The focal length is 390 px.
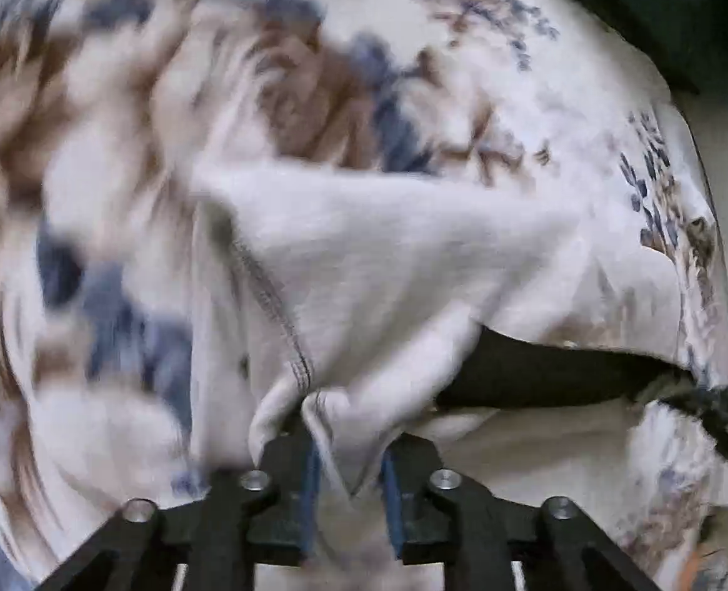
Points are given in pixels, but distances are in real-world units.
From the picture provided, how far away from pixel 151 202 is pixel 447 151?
0.188 meters

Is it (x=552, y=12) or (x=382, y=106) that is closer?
(x=382, y=106)

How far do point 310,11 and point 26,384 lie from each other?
0.299 metres

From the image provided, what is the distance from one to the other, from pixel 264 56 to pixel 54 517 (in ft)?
0.952

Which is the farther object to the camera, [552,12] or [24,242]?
[552,12]

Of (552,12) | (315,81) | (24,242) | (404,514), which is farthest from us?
(552,12)

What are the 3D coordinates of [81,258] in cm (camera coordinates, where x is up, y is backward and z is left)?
(1.9, -15.0, 13.8)

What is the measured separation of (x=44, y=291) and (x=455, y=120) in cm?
28.1

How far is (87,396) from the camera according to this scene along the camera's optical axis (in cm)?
13.9

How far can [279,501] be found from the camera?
0.073m

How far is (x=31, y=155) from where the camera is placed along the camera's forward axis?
140 millimetres

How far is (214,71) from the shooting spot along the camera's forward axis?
0.621ft

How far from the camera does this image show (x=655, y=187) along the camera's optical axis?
373 millimetres

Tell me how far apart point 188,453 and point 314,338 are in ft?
0.309

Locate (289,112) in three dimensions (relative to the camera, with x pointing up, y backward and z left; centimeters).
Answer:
(10.8, -20.5, 4.3)

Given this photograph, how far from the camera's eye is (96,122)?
0.518 feet

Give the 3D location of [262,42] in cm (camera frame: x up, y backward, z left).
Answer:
(16.7, -20.5, 6.4)

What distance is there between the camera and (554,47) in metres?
0.340

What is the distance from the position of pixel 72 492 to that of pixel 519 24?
54.1cm

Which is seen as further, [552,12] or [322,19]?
[552,12]

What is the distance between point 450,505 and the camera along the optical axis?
7.1 centimetres

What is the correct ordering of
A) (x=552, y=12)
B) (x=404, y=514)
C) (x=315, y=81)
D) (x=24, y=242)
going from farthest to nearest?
(x=552, y=12), (x=315, y=81), (x=24, y=242), (x=404, y=514)

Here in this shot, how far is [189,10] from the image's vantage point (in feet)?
0.606
